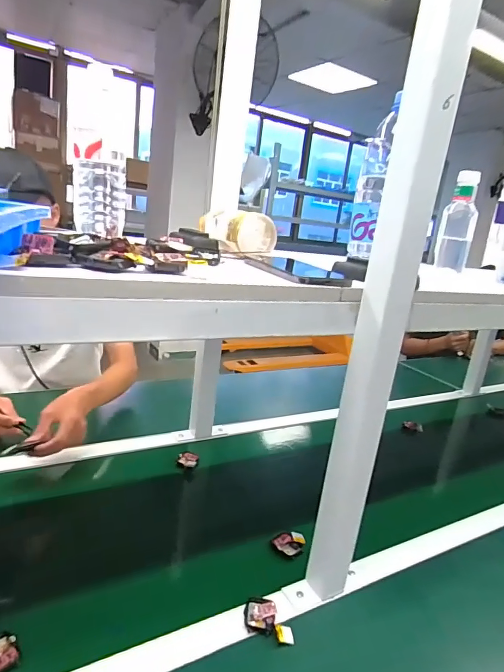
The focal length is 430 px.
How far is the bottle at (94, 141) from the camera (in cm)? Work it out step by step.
Edge pixels: (99, 65), (99, 235)
True size ≈ 23.6 cm
Size in the image = 235 − 65 = 170 px
Depth = focal length × true size ÷ size in the image = 430 × 23.6 ÷ 170 = 59.7 cm
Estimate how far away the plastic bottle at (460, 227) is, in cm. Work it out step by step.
Edge pixels: (471, 170), (447, 268)
True size ≈ 20.9 cm
Size in the image = √((471 − 447)² + (268 − 170)²) = 101 px
Depth = focal length × true size ÷ size in the image = 430 × 20.9 ÷ 101 = 89.0 cm
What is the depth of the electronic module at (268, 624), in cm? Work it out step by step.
Edge pixels: (243, 613), (293, 632)
True size ≈ 6.6 cm
Size in the image = √((293 − 243)² + (632 − 613)²) = 53 px
Depth = focal length × true size ÷ size in the image = 430 × 6.6 ÷ 53 = 53.5 cm
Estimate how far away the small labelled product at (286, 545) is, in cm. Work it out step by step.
Edge pixels: (270, 543), (306, 543)
True size ≈ 5.5 cm
Size in the image = 306 − 270 = 36 px
Depth = focal length × true size ÷ size in the image = 430 × 5.5 ÷ 36 = 65.7 cm
